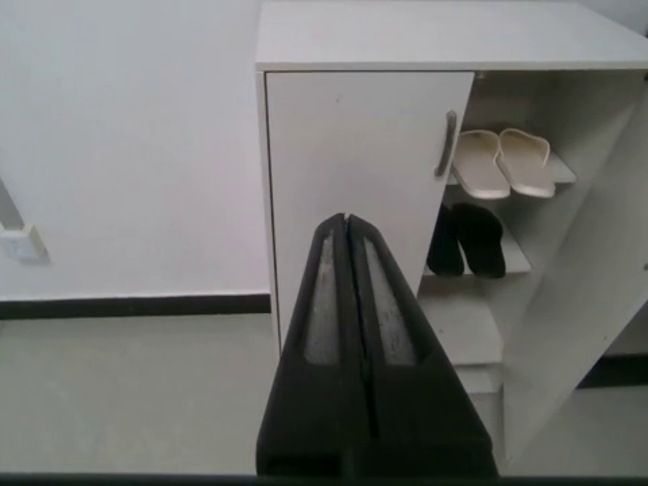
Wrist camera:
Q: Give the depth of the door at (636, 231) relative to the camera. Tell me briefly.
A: Estimated at 61.6cm.
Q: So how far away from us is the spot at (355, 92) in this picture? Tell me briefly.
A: Roughly 52.7cm from the viewpoint.
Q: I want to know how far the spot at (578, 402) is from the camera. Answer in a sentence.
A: That's 106.4cm.
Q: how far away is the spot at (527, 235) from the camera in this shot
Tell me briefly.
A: 88.8cm from the camera.
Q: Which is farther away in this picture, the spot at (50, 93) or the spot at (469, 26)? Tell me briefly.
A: Looks like the spot at (50, 93).
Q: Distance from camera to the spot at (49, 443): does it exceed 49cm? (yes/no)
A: Yes
